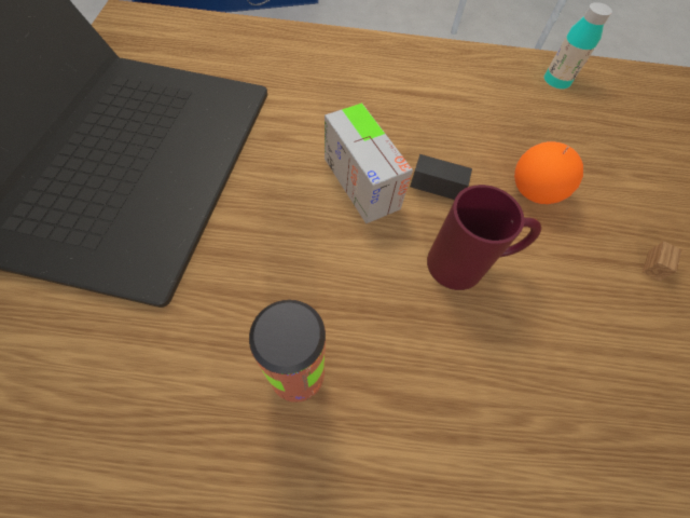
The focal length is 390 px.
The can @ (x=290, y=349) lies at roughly 0.262 metres from the camera.
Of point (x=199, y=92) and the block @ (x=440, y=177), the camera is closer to the block @ (x=440, y=177).
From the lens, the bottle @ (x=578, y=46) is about 0.556 metres away.
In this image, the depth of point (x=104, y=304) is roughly 0.408 metres.
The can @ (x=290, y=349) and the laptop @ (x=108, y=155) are 0.390 metres apart.
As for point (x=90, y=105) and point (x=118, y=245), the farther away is point (x=90, y=105).
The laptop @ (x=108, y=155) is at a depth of 0.485 metres.
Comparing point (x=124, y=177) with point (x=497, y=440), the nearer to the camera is point (x=497, y=440).
